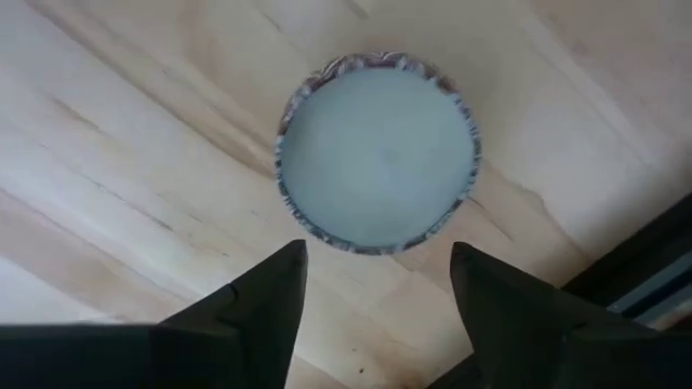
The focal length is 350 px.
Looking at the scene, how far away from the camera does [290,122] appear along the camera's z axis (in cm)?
10.8

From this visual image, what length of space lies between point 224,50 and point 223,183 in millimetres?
50

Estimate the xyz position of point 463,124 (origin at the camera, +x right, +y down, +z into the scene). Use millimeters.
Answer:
(36, -22, 106)

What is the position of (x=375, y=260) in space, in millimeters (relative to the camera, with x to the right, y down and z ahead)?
(13, 28, 151)

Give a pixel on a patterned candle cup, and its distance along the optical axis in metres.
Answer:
(376,153), 0.110 metres

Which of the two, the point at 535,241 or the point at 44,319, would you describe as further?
the point at 44,319

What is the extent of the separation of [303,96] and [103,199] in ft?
0.33

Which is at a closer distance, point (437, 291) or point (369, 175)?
point (369, 175)

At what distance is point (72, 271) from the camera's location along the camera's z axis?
15.9 cm

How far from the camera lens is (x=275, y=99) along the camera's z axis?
0.419 ft

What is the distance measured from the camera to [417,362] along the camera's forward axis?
0.566 feet

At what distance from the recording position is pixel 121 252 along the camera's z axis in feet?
0.51

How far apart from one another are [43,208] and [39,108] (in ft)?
0.14

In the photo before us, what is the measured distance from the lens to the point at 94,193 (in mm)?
144

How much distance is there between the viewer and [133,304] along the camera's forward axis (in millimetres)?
165

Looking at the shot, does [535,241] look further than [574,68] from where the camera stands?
Yes

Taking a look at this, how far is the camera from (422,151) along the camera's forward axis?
4.29 inches

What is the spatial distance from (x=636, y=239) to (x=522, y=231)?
47 mm
